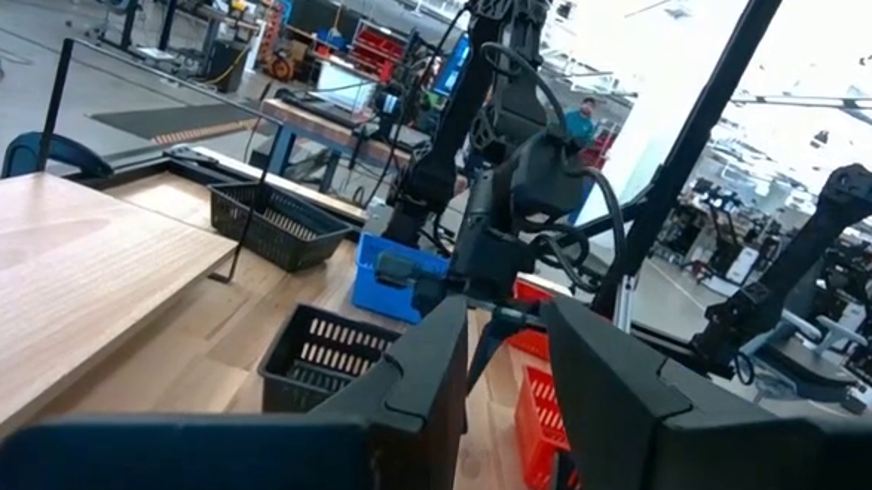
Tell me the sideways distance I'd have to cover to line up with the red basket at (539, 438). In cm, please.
4.5 cm to the right.
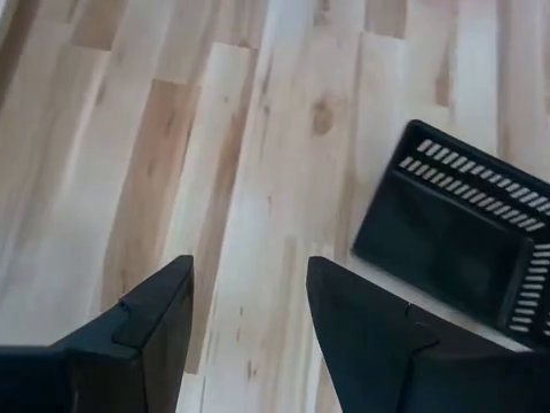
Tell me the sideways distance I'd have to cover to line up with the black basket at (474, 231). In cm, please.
19.8 cm to the right.
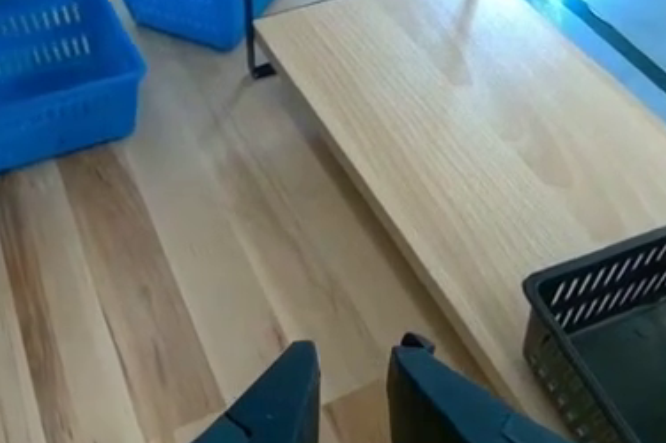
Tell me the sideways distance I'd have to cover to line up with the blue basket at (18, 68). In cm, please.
22.1 cm to the left.
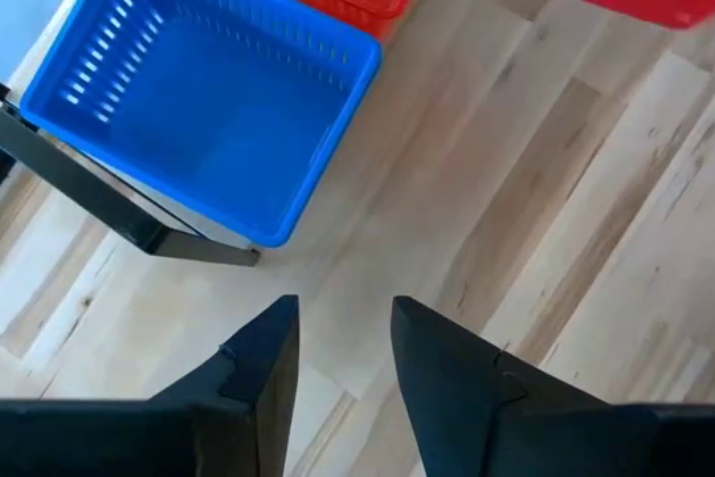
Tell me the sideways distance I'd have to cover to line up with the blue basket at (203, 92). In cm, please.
8.2 cm to the left.
